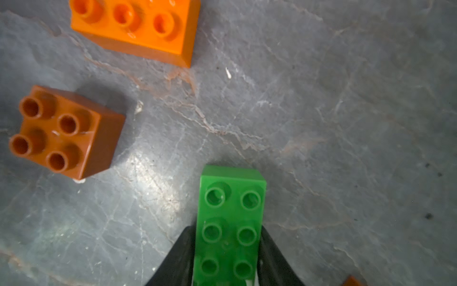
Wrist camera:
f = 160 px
Figure out the three-component gripper-frame offset to the brown brick located at (67,132).
I'd say 68 mm left, 61 mm up and 0 mm back.
What is the current distance between the fingertips and the green brick located at (232,198)?
Something like 32 mm.
